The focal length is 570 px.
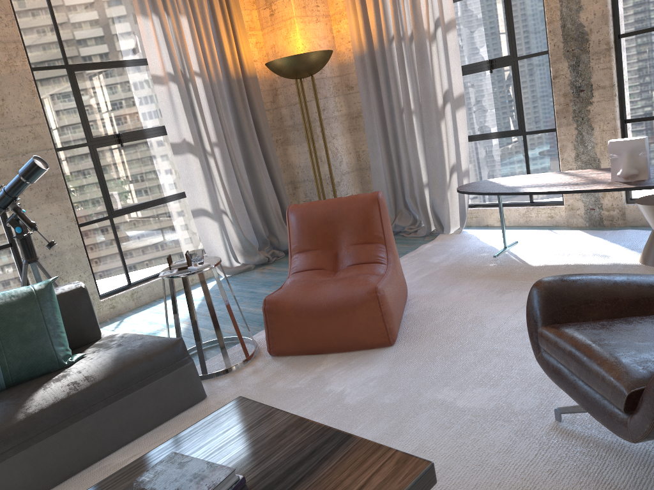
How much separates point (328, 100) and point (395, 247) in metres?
2.66

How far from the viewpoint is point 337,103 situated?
5.93 m

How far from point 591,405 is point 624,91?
332cm

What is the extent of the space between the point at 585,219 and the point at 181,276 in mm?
3325

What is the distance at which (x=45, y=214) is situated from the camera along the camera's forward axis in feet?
14.4

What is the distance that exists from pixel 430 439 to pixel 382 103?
3964 mm

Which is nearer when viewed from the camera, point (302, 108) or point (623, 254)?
point (623, 254)

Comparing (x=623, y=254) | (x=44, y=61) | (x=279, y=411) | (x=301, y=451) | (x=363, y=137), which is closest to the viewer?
(x=301, y=451)

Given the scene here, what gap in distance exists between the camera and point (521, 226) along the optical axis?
5.06 meters

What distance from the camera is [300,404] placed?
2695 millimetres

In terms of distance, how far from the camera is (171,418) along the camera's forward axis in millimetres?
2809

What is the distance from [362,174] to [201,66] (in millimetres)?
2031

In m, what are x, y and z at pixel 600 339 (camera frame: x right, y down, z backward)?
(0.88, 0.31, -1.83)

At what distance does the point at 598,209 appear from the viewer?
15.0 feet

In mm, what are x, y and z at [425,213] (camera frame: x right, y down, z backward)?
(930, -298, -5337)

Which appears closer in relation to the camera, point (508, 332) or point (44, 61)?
point (508, 332)

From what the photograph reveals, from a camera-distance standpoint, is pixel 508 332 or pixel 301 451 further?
pixel 508 332

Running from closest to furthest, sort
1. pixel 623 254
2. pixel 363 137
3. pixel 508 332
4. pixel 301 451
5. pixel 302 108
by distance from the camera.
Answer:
pixel 301 451, pixel 508 332, pixel 623 254, pixel 302 108, pixel 363 137

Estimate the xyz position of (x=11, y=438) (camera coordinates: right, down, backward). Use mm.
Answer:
(-1278, 784, -2291)

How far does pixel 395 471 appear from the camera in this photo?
158cm

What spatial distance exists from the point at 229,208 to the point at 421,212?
1.80 metres

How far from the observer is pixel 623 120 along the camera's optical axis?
431 cm

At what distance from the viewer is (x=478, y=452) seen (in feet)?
6.85
